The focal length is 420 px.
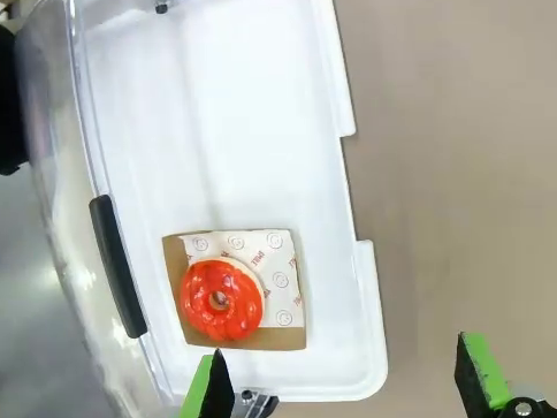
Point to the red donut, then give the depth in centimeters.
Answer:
(221, 299), 42.8 centimeters

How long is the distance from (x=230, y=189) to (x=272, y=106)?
93 millimetres

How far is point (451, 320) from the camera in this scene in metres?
0.40

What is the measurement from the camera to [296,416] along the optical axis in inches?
18.68

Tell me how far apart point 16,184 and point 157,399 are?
175.3 cm

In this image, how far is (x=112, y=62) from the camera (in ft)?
1.41

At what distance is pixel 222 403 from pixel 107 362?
7.68 inches

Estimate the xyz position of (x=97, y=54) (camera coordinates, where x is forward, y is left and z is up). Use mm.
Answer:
(430, 210, 179)

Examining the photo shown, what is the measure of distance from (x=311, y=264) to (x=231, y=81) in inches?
7.78

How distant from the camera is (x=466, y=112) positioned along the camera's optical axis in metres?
0.35

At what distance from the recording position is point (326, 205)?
1.301 ft

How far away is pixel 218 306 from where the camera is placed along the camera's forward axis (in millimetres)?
426

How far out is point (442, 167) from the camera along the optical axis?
0.37m

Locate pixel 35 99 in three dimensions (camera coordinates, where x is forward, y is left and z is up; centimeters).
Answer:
(25.3, 17.2, 7.8)

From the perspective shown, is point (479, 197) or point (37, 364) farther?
point (37, 364)

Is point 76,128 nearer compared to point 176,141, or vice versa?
point 76,128

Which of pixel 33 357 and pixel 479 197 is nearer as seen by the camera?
pixel 479 197

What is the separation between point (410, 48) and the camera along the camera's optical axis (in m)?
0.35
